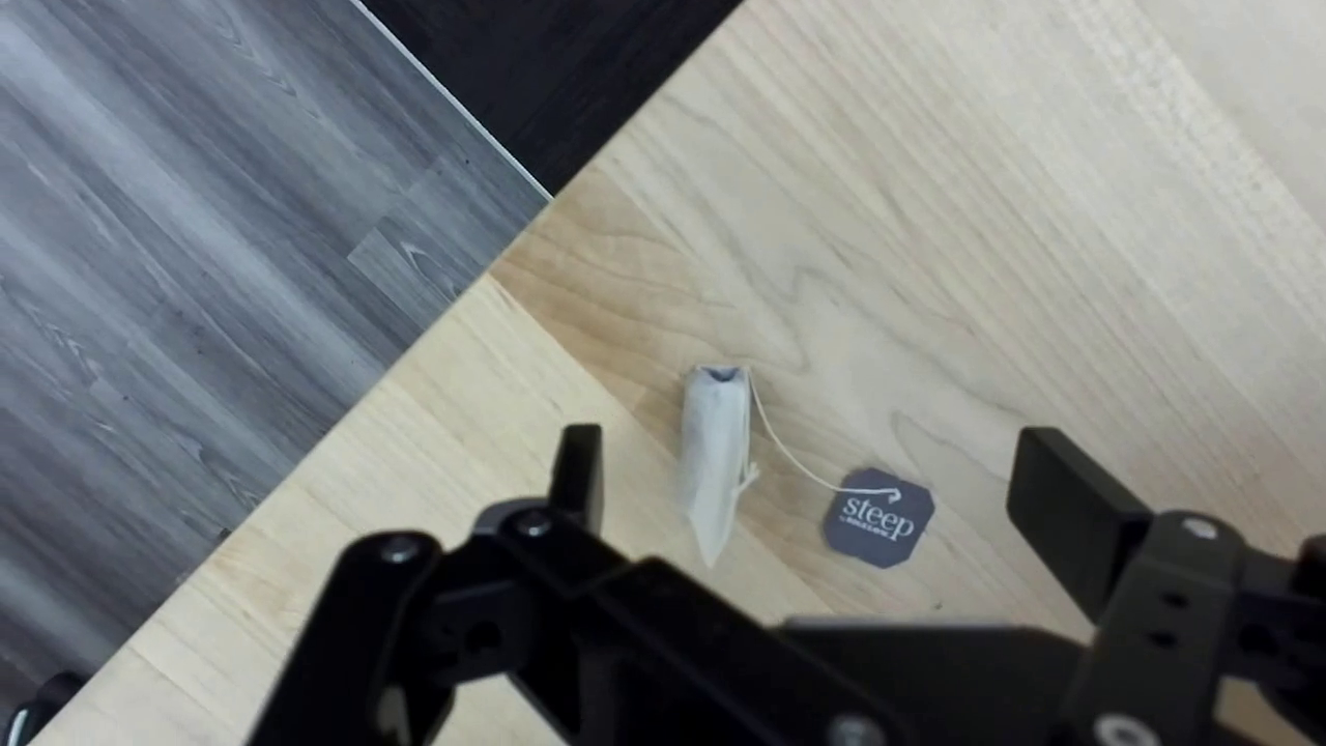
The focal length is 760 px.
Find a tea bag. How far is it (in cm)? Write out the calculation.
Location: (715, 457)
Edge pixels: (710, 567), (725, 367)
Size in pixels = sqrt((725 - 710)**2 + (567 - 367)**2) = 201 px
True size ~ 5.6 cm
Depth = focal length * true size / size in pixels = 760 * 5.6 / 201 = 21.2 cm
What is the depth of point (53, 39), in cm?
104.5
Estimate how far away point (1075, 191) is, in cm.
20.3
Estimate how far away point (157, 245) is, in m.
1.100
